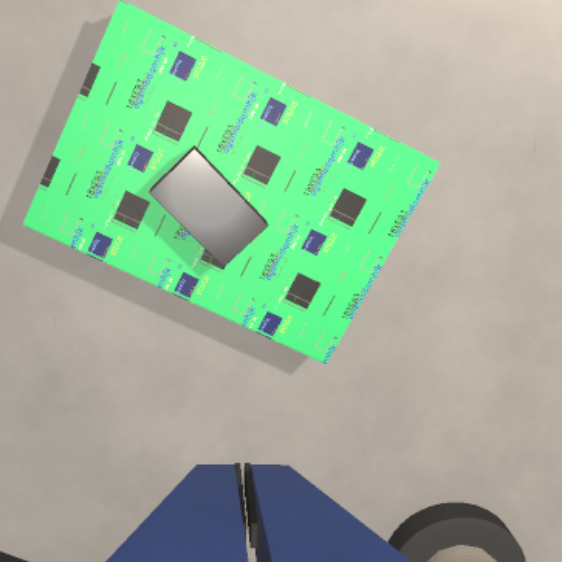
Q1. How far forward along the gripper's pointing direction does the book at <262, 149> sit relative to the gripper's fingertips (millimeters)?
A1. 241mm.

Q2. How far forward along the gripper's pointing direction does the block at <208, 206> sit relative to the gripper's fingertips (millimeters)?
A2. 223mm.

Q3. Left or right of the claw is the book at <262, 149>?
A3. Right.

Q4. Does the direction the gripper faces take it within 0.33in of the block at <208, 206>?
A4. No.

